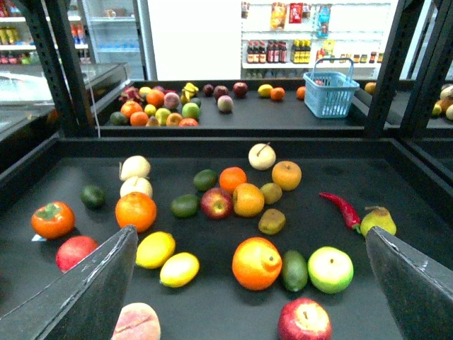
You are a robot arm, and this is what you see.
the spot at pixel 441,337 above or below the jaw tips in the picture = below
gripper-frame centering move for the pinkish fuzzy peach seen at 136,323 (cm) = 15 to the left, then 34 down
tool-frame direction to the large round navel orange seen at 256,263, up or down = down
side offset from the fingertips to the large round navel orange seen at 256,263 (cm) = 4 to the right
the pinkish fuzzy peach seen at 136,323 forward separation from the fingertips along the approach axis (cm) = 18
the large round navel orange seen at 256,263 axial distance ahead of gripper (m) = 0.28
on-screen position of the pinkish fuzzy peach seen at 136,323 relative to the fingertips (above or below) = below
